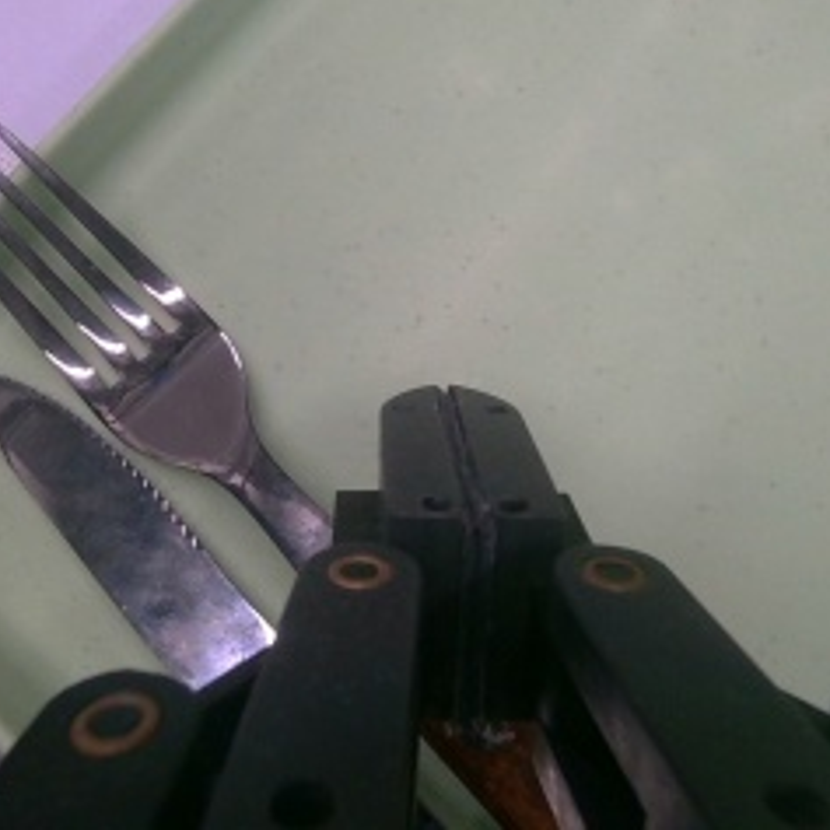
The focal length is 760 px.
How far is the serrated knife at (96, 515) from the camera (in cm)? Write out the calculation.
Actual size ≈ 1.5 cm
Opposite edges: (67, 540), (142, 478)
Size in the image = √((142 - 67)² + (540 - 478)²) = 97 px
Distance from the camera = focal length · actual size / size in the image = 760 · 1.5 / 97 = 11.8 cm
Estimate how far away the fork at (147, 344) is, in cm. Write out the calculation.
Actual size ≈ 2.5 cm
Opposite edges: (84, 402), (196, 301)
Size in the image = √((196 - 84)² + (402 - 301)²) = 151 px
Distance from the camera = focal length · actual size / size in the image = 760 · 2.5 / 151 = 12.6 cm
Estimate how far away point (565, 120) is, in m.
0.133
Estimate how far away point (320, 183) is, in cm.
13.4
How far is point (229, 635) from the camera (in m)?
0.110
